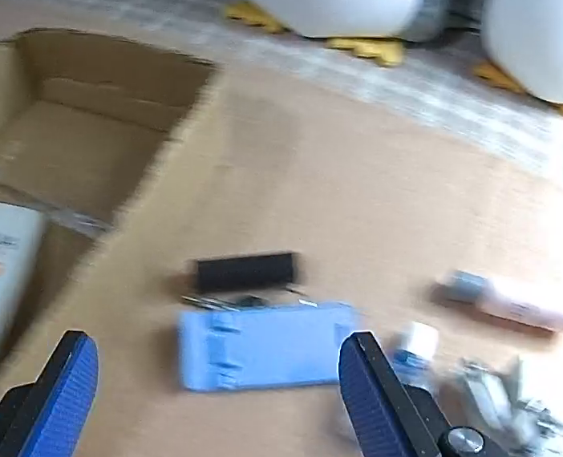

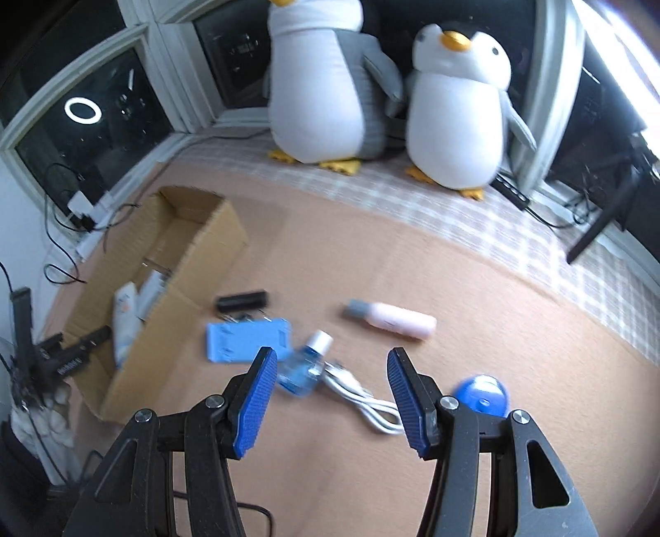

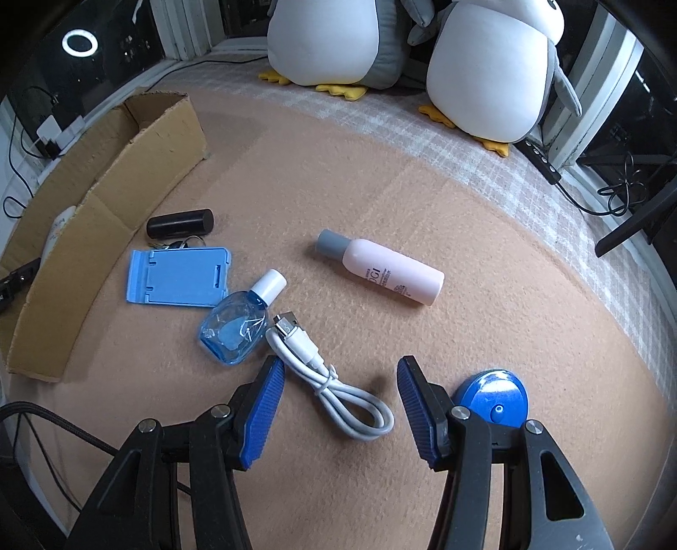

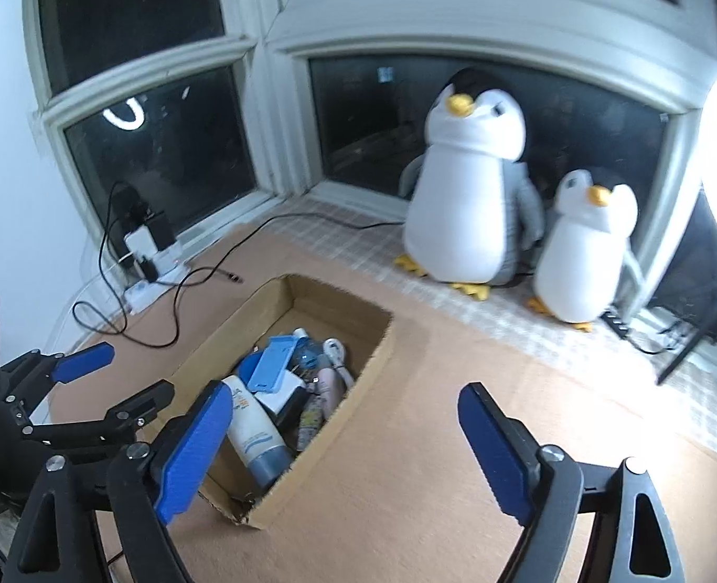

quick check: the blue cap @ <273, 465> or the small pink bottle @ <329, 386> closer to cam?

blue cap

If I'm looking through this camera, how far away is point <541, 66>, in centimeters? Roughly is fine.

30

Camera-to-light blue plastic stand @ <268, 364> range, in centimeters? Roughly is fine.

35

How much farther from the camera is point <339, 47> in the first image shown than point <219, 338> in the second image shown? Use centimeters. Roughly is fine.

16

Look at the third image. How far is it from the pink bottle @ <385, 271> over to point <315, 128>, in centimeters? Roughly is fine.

16

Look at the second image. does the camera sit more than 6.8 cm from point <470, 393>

Yep.

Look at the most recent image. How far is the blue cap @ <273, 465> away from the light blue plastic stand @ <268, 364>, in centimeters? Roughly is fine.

12

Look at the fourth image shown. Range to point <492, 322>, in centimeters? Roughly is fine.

41

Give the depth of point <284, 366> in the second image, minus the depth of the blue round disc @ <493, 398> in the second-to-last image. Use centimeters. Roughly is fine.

9

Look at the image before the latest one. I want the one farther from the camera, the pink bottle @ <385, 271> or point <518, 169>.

point <518, 169>

